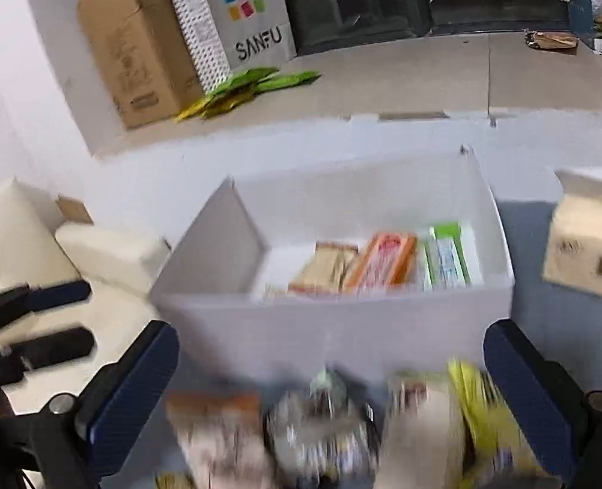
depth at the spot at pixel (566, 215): 270 mm
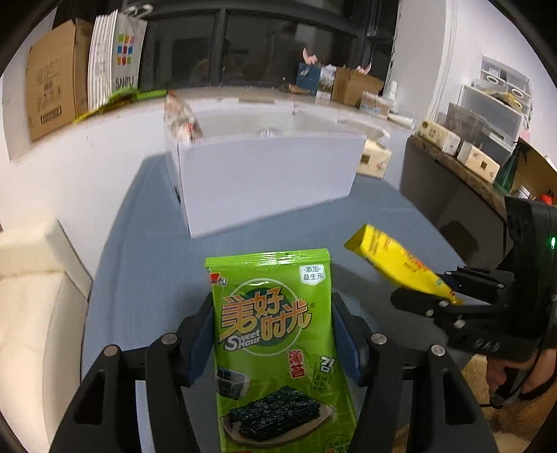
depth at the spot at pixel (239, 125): 376 mm
